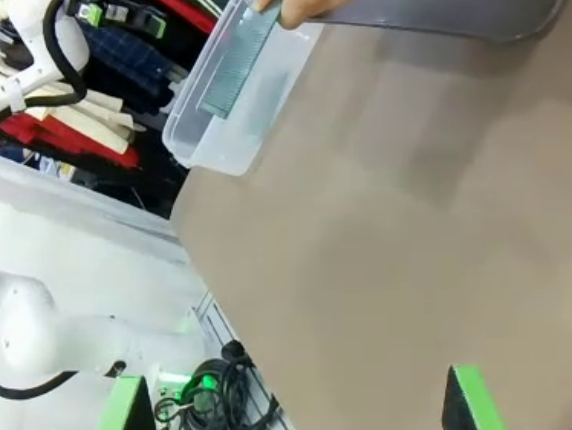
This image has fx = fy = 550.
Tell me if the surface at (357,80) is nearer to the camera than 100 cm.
yes
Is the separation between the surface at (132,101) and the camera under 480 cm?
yes
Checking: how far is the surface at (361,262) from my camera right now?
60.2 cm
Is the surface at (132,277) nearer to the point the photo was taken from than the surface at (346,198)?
no
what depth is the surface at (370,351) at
54.4 cm
